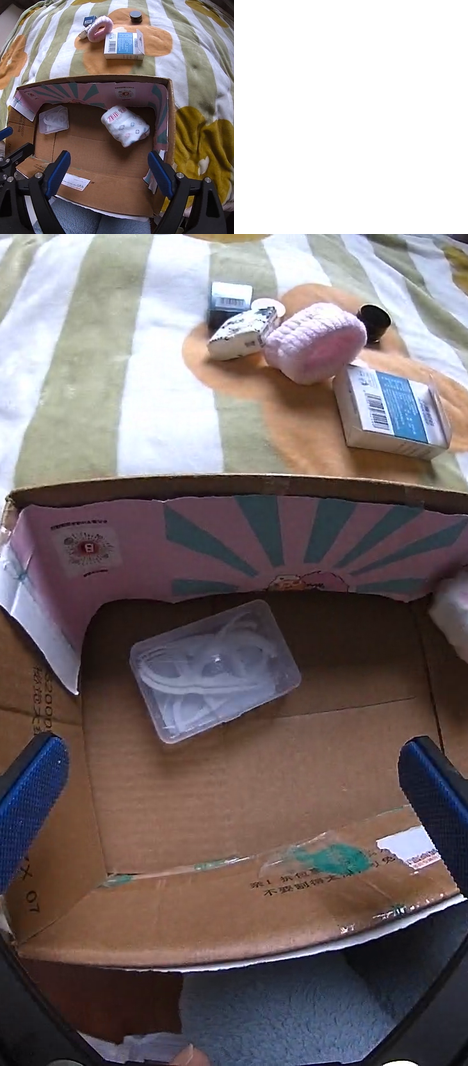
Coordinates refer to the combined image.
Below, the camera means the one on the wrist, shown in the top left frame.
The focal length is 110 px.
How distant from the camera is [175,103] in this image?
189 millimetres

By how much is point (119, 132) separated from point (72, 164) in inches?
5.16

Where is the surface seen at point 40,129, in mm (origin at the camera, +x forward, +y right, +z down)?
(231, -193, 30)

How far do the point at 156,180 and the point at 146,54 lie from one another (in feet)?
0.777

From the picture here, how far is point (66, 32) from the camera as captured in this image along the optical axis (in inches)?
10.72

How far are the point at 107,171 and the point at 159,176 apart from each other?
0.134m

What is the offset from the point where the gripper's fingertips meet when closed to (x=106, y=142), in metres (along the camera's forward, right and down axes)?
(0.074, -0.010, 0.003)

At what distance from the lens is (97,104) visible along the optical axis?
0.207 metres

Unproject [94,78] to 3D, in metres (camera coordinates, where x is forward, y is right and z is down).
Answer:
(0.140, -0.029, -0.052)

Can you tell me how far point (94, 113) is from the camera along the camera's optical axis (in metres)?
0.214

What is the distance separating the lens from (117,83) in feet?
0.466

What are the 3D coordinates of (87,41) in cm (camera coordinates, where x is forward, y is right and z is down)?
(24.3, -7.5, -20.7)

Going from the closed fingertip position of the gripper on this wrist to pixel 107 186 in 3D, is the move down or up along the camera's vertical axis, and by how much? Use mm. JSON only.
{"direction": "down", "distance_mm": 61}

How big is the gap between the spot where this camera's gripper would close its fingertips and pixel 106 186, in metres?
0.063

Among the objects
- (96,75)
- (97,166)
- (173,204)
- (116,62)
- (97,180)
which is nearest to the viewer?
(173,204)

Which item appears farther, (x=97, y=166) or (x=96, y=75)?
(x=97, y=166)

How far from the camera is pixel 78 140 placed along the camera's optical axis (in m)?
0.212

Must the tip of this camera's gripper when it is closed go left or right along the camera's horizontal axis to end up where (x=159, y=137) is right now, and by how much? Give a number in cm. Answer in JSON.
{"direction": "right", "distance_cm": 7.0}

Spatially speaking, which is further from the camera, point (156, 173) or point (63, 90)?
point (63, 90)

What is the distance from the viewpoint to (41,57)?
0.277 metres

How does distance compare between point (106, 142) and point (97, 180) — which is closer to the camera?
point (97, 180)

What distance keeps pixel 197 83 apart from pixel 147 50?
0.128 meters

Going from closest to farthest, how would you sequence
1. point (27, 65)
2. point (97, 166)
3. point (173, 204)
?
1. point (173, 204)
2. point (97, 166)
3. point (27, 65)

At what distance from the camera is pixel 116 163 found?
191 mm

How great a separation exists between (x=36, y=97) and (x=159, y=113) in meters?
0.272

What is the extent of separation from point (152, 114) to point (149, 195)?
138 millimetres

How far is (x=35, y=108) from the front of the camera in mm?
237
